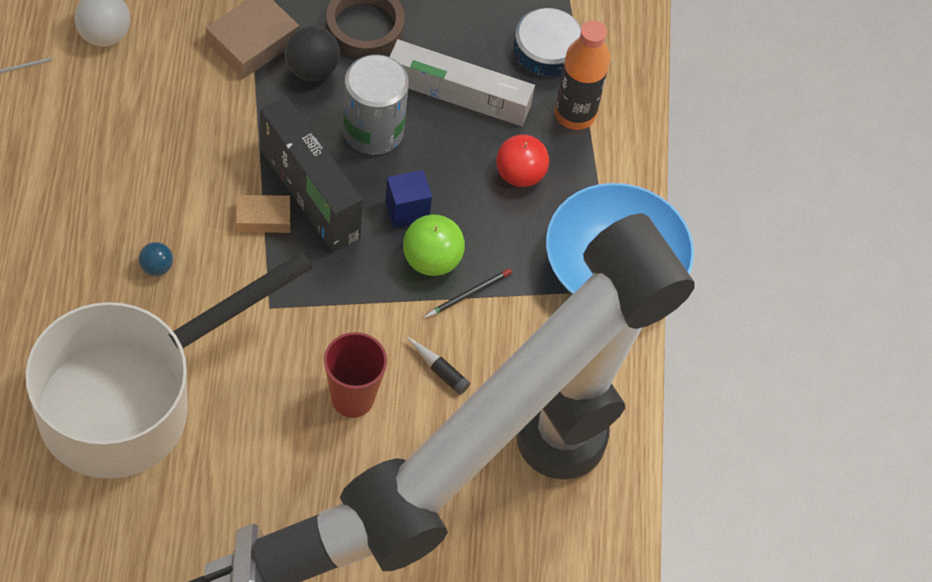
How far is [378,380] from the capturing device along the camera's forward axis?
2.23 meters

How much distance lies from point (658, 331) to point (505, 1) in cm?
49.7

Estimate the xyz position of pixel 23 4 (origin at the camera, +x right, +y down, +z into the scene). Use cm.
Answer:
(-54.6, -35.4, 253.9)

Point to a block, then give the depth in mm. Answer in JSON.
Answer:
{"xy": [408, 198], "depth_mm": 2383}

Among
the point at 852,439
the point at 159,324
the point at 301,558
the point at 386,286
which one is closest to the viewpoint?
the point at 301,558

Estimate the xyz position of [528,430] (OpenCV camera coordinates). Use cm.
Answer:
(7.0, 15.4, 227.3)

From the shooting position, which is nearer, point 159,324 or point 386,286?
point 159,324

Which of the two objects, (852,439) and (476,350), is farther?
(852,439)

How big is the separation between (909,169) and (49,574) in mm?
1642

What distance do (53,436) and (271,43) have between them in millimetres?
590

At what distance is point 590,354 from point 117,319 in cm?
56.8

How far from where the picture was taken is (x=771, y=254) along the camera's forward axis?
3.16m

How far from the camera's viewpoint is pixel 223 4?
100.94 inches

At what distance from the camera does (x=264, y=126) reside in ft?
7.88

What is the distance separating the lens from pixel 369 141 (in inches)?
96.17

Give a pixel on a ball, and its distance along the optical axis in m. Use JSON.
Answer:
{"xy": [102, 21], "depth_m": 2.466}

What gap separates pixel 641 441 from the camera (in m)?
2.32

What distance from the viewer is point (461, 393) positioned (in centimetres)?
232.5

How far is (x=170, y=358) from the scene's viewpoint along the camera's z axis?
89.94 inches
